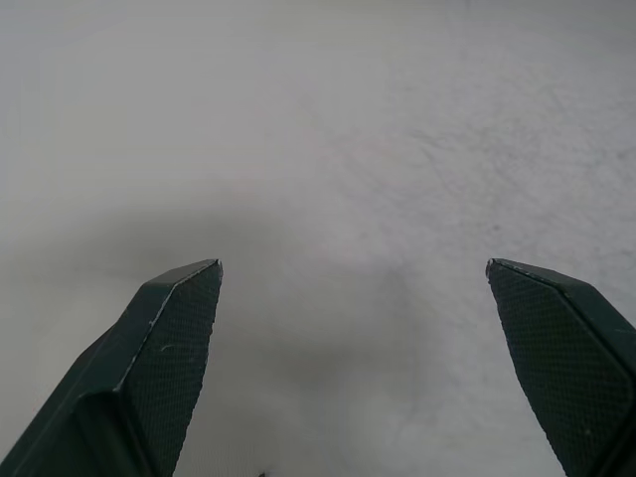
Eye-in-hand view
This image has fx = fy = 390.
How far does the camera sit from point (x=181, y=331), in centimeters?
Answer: Close to 7.5 centimeters.
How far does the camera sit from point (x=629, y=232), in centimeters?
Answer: Close to 16.5 centimeters.
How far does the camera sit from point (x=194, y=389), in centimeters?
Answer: Close to 8.1 centimeters.
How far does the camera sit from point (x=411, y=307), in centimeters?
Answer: Close to 14.4 centimeters.
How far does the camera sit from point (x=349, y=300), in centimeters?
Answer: Close to 14.5 centimeters.
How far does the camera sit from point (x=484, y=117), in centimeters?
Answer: Close to 20.5 centimeters.
